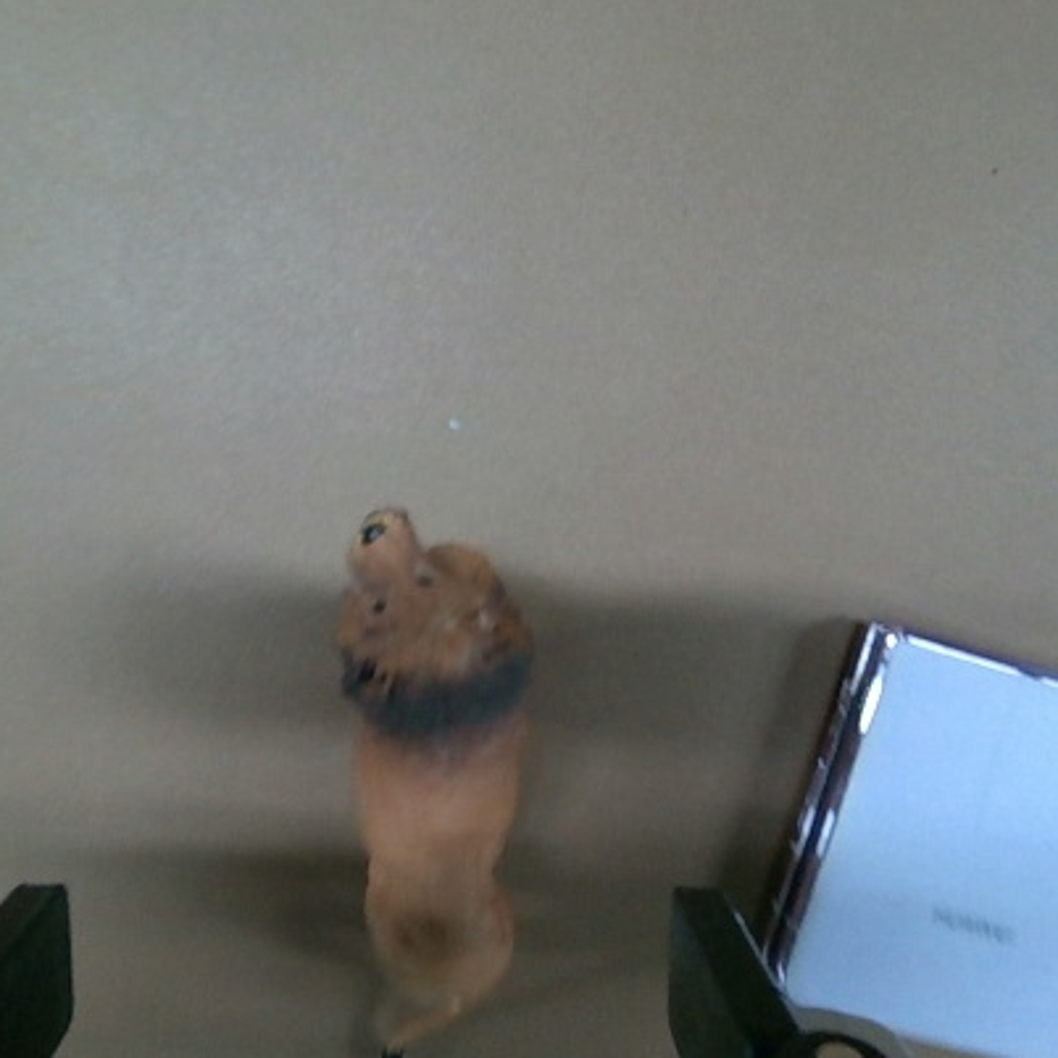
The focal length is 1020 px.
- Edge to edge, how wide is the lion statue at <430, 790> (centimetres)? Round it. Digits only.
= 3
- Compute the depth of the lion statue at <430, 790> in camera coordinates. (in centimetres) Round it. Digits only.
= 17
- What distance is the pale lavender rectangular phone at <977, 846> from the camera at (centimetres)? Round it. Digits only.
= 23
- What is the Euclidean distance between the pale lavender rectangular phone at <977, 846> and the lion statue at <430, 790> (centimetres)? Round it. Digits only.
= 14
